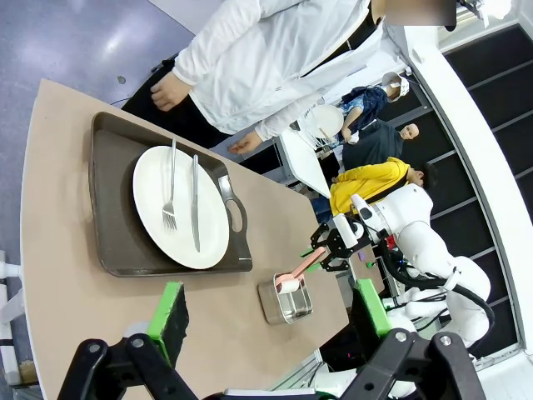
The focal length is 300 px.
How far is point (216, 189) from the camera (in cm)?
68.6
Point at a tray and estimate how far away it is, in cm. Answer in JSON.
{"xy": [128, 253], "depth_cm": 43.4}
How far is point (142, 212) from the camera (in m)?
0.47
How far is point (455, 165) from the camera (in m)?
3.36
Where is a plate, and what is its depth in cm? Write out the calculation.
Position in the image: (152, 168)
Edge pixels: (151, 148), (210, 267)
Apparent size = √((210 − 151)² + (267 − 148)²) = 133 px
Real size ≈ 25.1 cm
Depth = focal length × real size ÷ apparent size = 300 × 25.1 ÷ 133 = 56.6 cm
